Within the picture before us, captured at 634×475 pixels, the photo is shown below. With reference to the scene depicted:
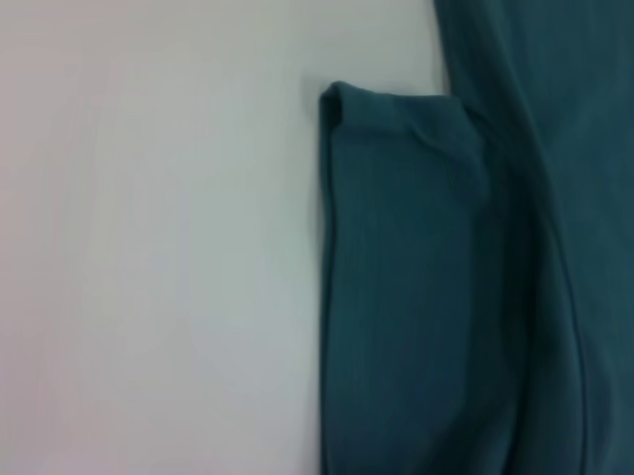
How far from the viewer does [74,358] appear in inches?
6.78

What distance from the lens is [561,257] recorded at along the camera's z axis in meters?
0.249

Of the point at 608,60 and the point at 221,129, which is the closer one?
the point at 221,129

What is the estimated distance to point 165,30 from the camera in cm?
22.0

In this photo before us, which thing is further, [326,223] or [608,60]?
[608,60]

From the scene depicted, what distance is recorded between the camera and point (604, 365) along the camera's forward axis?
10.58 inches

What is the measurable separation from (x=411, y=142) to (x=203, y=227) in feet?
0.330

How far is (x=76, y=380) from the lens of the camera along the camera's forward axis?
0.561ft

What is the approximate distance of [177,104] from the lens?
0.213 metres

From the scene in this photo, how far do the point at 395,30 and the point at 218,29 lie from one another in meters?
0.089

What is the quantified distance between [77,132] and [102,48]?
0.033 meters

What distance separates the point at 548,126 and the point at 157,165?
19.8 cm

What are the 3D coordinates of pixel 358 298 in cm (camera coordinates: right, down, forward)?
(1.7, 2.1, 22.1)

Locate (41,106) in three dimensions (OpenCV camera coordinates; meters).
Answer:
(-0.084, -0.042, 0.190)

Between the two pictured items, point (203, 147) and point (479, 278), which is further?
point (479, 278)

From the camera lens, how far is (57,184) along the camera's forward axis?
185 mm

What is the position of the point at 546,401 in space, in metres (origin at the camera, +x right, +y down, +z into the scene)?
(0.088, 0.060, 0.227)

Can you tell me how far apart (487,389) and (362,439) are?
0.193 ft

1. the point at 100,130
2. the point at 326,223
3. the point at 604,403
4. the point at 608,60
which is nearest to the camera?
the point at 100,130

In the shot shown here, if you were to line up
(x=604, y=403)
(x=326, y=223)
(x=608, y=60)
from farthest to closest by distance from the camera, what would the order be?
(x=608, y=60) > (x=604, y=403) > (x=326, y=223)

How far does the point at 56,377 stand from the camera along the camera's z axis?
16.9 centimetres

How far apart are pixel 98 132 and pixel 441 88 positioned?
6.21 inches

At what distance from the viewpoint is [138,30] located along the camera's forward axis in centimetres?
21.5
